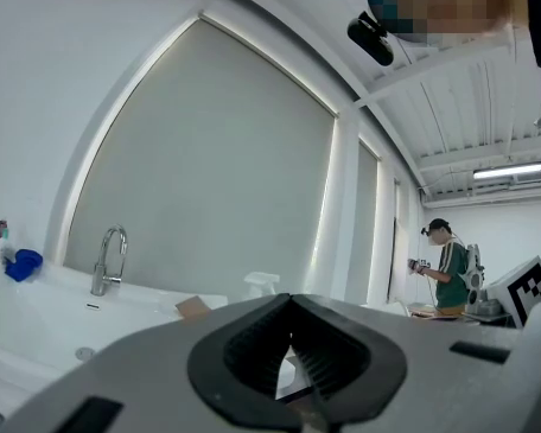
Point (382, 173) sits two hundred sixteen centimetres from the camera.
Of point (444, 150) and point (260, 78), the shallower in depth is point (260, 78).
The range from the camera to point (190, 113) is ninety centimetres.
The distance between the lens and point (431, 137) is one hundred seventy-nine centimetres.
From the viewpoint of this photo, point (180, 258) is eighty-seven centimetres away.
